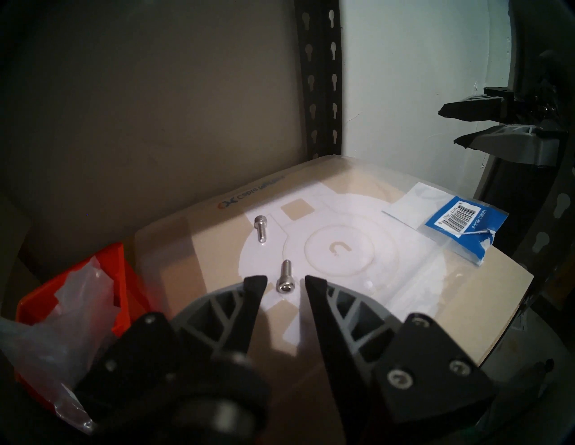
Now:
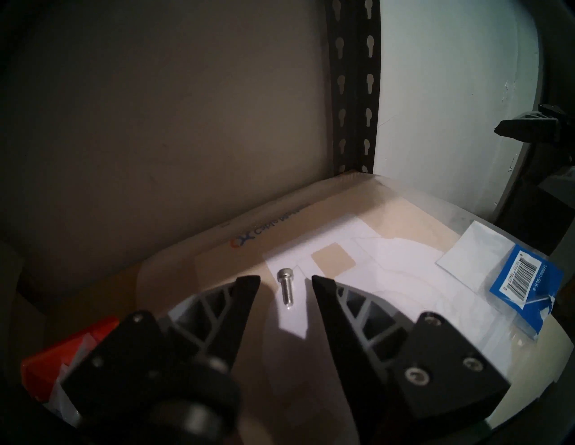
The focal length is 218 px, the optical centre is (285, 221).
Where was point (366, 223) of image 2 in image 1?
[326, 185]
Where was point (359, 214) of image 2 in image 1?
[321, 180]
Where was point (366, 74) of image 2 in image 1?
[331, 74]
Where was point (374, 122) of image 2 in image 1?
[339, 114]
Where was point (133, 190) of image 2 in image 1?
[134, 166]
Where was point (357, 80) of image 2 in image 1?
[325, 79]
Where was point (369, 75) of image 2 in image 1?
[334, 75]
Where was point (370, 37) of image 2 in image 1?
[333, 43]
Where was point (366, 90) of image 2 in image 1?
[332, 88]
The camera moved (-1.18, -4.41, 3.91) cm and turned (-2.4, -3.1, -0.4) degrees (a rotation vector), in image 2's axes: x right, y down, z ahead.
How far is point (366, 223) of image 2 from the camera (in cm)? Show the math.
Same point in image 1: (326, 185)
Lens distortion: small
Without the rotation = (326, 185) rotated by (2.4, 3.1, 0.4) degrees = (339, 175)
Disparity in y = 175 − 223 = -48 px
Pixels from centre = 175 − 221 = -46 px
Depth = (focal length × move down − pixels from centre × move ahead) ÷ disparity = (218 × (-4.41) − (-46) × 3.91) ÷ (-48) = (-961.38 − (-179.86)) ÷ (-48) = -781.52 ÷ (-48) = 16.3 cm
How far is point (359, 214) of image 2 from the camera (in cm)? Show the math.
Same point in image 1: (321, 180)
Lens distortion: small
Without the rotation = (321, 180) rotated by (2.4, 3.1, 0.4) degrees = (334, 170)
Disparity in y = 170 − 214 = -44 px
Pixels from centre = 170 − 221 = -51 px
Depth = (focal length × move down − pixels from centre × move ahead) ÷ disparity = (218 × (-4.41) − (-51) × 3.91) ÷ (-44) = (-961.38 − (-199.41)) ÷ (-44) = -761.97 ÷ (-44) = 17.3 cm
